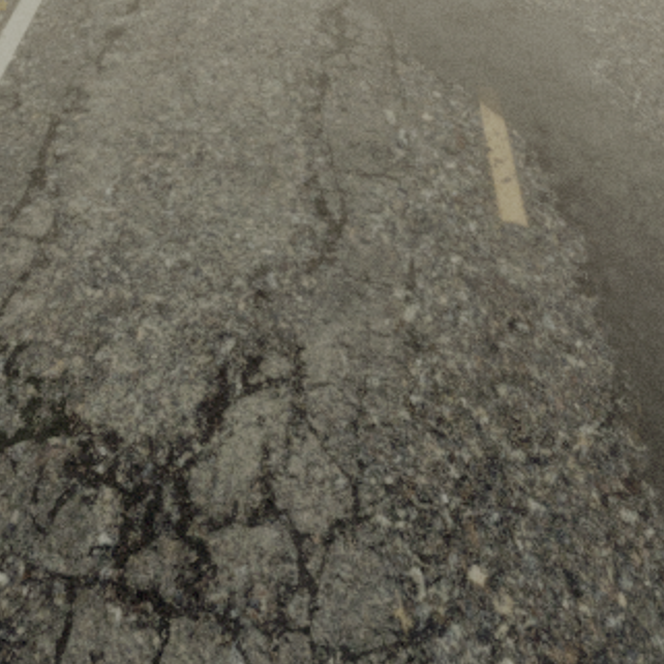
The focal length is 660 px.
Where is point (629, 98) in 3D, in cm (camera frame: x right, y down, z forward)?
(234, -187, 583)

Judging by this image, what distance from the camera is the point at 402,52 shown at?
18.0ft

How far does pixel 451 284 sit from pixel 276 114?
1772 millimetres

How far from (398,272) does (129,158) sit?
1851mm

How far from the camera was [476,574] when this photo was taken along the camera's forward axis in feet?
9.91

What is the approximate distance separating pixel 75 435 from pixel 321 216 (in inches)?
80.5

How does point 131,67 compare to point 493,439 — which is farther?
point 131,67

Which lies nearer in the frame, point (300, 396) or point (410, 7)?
point (300, 396)

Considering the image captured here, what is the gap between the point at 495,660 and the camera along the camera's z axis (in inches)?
111

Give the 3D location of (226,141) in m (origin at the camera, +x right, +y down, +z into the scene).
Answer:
(-0.73, -1.27, 4.42)

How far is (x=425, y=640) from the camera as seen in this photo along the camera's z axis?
2.79 m

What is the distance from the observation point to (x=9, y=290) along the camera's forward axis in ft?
11.0

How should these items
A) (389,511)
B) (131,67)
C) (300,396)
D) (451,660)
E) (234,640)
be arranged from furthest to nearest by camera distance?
(131,67) > (300,396) > (389,511) > (451,660) > (234,640)

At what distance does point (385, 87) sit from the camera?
515 cm

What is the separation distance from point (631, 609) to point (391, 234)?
7.63 feet

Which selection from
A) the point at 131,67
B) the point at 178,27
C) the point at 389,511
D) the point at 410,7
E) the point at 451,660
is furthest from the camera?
the point at 410,7

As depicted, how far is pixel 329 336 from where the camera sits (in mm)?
3622

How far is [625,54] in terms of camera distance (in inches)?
247

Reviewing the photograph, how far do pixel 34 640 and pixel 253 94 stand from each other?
3.80 metres

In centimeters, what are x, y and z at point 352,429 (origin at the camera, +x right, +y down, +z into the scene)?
(8, 49, 331)

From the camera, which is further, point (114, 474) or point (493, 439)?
point (493, 439)

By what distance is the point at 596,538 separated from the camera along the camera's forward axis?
10.8 ft

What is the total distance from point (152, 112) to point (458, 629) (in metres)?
3.64
